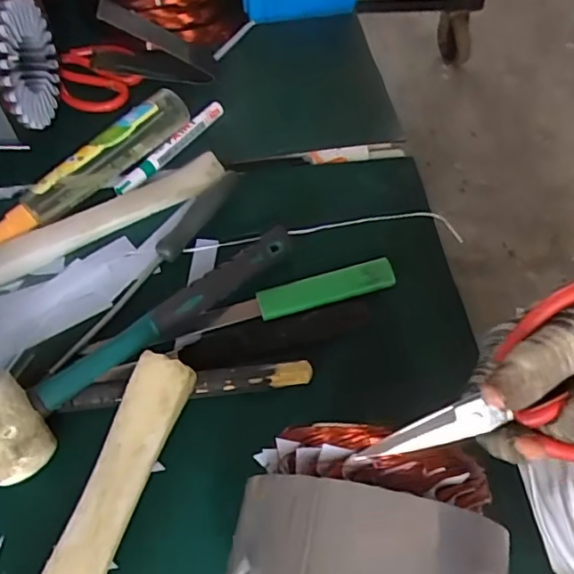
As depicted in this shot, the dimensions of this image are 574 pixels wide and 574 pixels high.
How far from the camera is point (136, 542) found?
0.396 metres

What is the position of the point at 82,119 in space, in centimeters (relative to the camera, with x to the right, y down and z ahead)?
(-21.1, -17.2, 58.4)

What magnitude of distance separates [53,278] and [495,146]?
4.348ft

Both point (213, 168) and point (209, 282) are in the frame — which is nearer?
point (209, 282)

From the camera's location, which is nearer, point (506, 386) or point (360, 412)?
point (506, 386)

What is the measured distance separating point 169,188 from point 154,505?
0.273m

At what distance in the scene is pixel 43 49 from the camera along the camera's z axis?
0.538m

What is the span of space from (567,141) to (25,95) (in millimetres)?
1441

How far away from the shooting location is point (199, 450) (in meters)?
0.430

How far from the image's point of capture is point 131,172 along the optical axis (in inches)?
20.82

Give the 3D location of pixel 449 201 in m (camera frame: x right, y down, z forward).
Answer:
(0.413, -0.216, 1.444)

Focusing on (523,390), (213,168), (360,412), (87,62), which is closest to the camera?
(523,390)

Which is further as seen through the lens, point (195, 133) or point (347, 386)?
point (195, 133)

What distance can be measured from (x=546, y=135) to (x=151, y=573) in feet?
5.004

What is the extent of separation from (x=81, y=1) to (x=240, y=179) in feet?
0.911

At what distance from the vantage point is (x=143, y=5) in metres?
0.624

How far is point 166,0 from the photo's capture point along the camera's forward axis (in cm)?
62.8

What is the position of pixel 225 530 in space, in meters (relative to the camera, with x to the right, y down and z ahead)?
(-0.044, 0.175, 0.411)

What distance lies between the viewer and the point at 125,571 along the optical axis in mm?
386

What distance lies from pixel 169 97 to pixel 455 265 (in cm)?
97.4

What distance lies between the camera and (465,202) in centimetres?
143.8

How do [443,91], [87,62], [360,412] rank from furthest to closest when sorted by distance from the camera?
[443,91], [87,62], [360,412]

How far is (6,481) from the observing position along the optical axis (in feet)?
1.275
